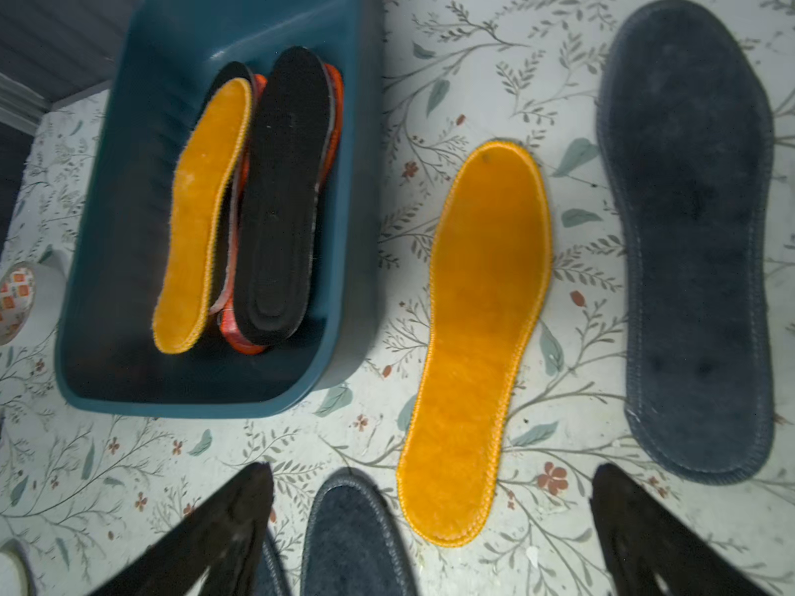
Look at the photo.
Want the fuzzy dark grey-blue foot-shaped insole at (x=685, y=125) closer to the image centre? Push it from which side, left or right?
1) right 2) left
1

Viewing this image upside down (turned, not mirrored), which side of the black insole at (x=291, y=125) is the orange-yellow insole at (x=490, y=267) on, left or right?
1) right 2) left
2

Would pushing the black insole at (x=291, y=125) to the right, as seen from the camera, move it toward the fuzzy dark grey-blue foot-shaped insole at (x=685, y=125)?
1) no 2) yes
2

